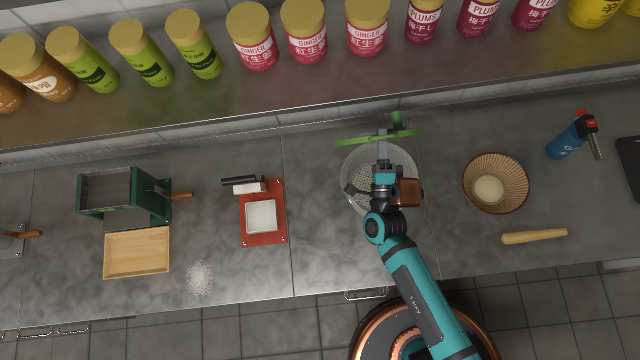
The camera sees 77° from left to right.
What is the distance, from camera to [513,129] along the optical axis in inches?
52.60

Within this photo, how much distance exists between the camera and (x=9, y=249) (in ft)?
4.47

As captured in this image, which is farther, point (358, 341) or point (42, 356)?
point (42, 356)

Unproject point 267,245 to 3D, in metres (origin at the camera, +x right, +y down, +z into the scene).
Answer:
(-0.169, 0.211, 1.297)

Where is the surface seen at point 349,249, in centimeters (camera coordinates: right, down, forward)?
(9.3, 21.9, 127.0)

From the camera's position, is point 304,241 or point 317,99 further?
point 304,241

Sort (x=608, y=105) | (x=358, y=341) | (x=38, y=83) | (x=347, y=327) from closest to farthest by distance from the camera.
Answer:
1. (x=38, y=83)
2. (x=608, y=105)
3. (x=358, y=341)
4. (x=347, y=327)

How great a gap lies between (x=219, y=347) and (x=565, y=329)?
5.514 ft

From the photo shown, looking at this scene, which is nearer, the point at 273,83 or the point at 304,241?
the point at 273,83

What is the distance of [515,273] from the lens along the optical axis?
2.00 m

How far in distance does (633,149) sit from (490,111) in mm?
440

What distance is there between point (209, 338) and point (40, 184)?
1.09 m

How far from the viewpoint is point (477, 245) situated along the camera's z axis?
123.8cm

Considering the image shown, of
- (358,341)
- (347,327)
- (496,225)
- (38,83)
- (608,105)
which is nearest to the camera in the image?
(38,83)

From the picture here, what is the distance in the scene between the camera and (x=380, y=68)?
2.525 feet

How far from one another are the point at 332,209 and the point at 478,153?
514mm

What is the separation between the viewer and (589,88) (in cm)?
131.9

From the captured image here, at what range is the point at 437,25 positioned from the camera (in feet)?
2.46

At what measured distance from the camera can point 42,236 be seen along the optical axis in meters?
1.38

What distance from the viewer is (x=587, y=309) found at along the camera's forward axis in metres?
1.93

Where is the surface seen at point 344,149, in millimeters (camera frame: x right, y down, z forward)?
(83, -104, 1369)

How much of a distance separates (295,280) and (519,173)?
763 millimetres

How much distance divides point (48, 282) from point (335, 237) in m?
0.96
